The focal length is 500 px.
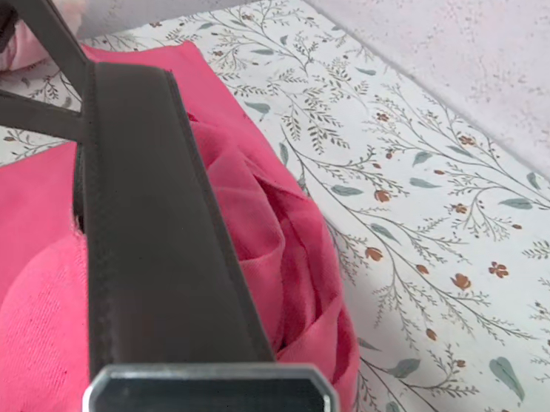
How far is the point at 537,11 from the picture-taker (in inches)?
22.49

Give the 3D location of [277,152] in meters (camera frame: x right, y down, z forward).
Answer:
(-0.002, -0.053, 0.534)

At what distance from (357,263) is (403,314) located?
56 mm

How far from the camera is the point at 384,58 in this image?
0.748 meters

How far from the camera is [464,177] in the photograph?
1.812 ft

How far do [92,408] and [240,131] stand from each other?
0.478 m

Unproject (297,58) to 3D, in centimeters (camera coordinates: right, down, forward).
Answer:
(2.4, -18.0, 67.3)

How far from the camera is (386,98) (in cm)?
63.7

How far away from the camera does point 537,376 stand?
15.77 inches

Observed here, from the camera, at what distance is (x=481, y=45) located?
2.063 ft

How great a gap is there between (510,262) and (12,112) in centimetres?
43.3

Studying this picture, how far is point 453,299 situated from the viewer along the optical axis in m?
0.438

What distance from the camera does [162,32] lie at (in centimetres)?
67.6

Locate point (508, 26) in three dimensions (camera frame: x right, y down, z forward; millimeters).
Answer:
(252, -183, 599)

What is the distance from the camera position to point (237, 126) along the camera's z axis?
1.778 feet
